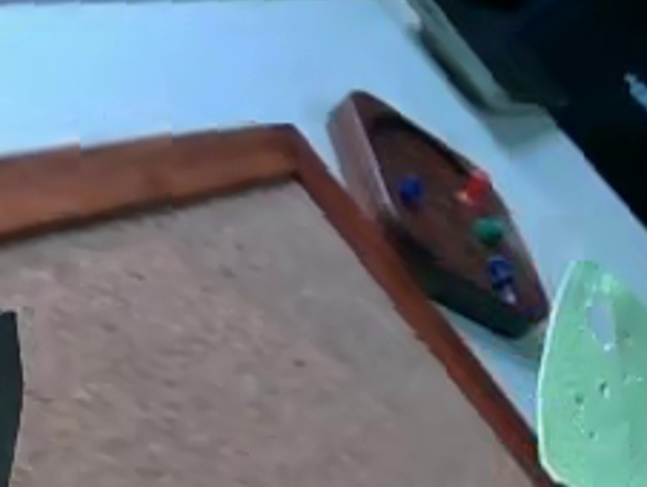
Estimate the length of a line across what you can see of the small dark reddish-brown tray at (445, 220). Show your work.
Physical span ≈ 10.9 cm
Edges: (352, 95), (531, 334)
Span in the image = √((531 − 352)² + (334 − 95)²) = 299 px
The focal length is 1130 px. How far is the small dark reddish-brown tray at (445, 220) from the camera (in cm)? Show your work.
Distance from the camera = focal length × physical span ÷ span in the image = 1130 × 10.9 ÷ 299 = 41.2 cm
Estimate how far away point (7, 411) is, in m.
0.103
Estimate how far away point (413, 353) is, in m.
0.325
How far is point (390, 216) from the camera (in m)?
0.374
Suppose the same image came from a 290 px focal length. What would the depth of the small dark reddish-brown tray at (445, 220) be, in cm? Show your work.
Distance from the camera = focal length × physical span ÷ span in the image = 290 × 10.9 ÷ 299 = 10.6 cm
